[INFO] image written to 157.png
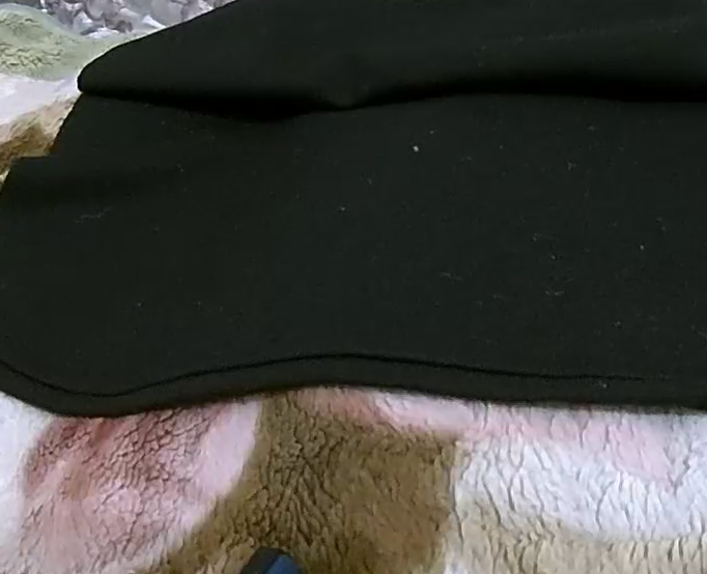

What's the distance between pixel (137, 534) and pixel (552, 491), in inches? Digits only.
3.7

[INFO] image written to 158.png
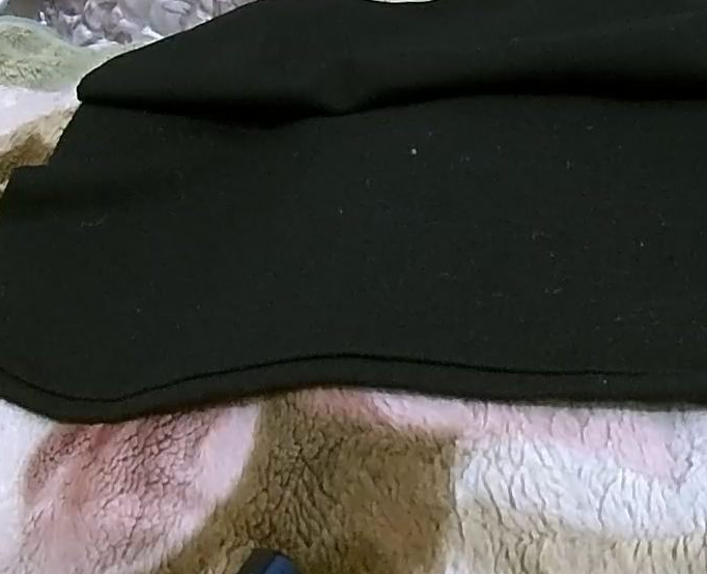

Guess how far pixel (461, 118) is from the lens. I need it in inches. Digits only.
9.0

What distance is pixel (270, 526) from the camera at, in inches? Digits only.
4.9

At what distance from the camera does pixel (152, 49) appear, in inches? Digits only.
11.5

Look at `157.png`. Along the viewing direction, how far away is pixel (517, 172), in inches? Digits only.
7.7

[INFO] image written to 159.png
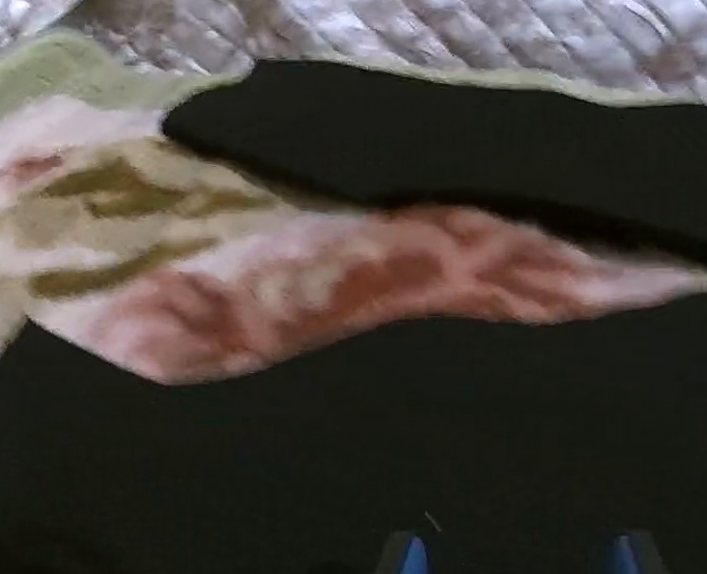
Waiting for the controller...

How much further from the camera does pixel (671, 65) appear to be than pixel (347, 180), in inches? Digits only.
4.9

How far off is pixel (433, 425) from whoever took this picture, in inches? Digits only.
7.1

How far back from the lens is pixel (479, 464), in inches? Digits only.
6.6

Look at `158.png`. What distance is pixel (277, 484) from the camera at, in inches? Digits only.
5.2

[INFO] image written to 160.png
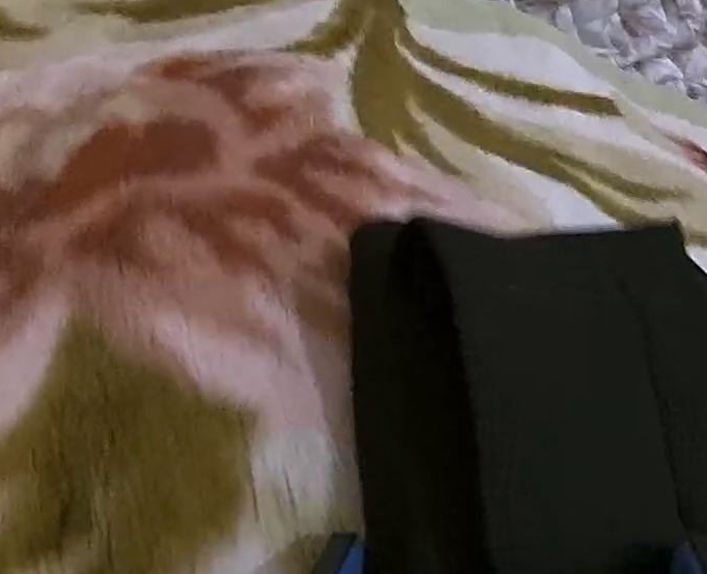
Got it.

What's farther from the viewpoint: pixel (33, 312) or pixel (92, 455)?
pixel (33, 312)

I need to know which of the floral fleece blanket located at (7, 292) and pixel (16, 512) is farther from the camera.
floral fleece blanket located at (7, 292)

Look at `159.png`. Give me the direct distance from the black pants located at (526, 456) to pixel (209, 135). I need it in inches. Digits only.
8.9

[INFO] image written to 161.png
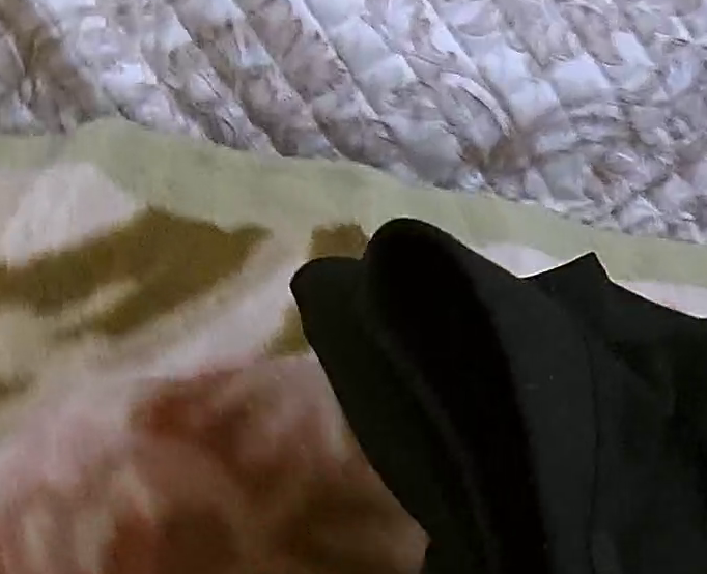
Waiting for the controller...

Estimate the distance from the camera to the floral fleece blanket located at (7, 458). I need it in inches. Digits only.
8.1

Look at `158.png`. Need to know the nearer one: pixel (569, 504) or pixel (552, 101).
pixel (569, 504)

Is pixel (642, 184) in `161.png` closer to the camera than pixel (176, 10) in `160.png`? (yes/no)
No

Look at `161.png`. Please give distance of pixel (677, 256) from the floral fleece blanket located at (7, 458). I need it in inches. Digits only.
17.1

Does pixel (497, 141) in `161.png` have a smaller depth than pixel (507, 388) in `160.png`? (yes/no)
No

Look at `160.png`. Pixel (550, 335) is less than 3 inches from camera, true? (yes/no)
No

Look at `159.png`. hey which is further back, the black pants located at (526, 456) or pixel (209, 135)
pixel (209, 135)

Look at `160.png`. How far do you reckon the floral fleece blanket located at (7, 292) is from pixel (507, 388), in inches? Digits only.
4.7

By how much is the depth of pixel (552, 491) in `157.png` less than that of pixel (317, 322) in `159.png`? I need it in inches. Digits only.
5.1

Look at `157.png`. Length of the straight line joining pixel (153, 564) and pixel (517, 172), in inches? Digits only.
6.0

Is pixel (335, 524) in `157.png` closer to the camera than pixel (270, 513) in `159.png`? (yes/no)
Yes

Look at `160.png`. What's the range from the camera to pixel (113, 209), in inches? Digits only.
6.3

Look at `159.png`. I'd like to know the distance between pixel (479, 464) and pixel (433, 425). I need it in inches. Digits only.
0.7

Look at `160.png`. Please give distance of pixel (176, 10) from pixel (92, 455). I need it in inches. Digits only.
8.5

